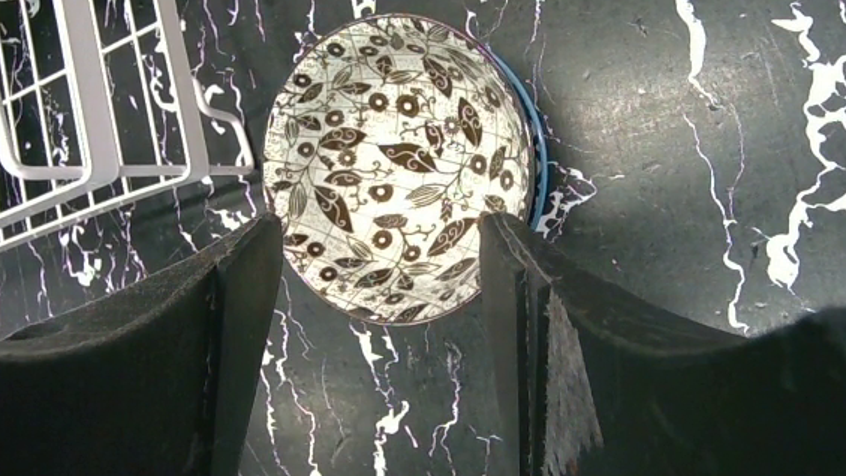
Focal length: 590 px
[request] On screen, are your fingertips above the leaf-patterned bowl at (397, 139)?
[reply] no
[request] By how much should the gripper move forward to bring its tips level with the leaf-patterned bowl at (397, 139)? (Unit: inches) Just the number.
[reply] 3.7
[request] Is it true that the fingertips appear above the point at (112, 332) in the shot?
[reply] yes
